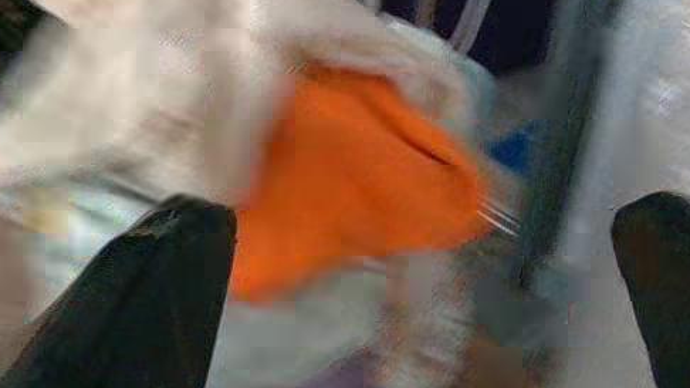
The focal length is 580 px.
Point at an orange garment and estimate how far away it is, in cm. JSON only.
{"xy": [362, 179], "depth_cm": 32.6}
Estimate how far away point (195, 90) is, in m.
0.293
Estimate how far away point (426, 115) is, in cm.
35.4
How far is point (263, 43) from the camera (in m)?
0.310
